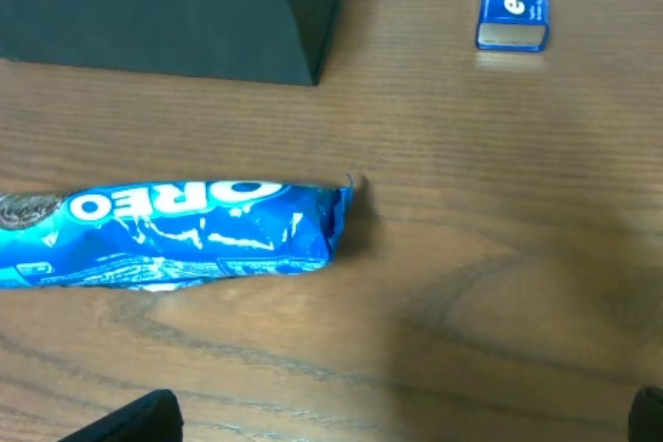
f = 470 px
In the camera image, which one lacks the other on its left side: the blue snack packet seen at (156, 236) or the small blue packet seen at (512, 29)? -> The blue snack packet
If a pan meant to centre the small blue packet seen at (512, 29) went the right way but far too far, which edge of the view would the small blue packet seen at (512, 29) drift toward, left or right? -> Left
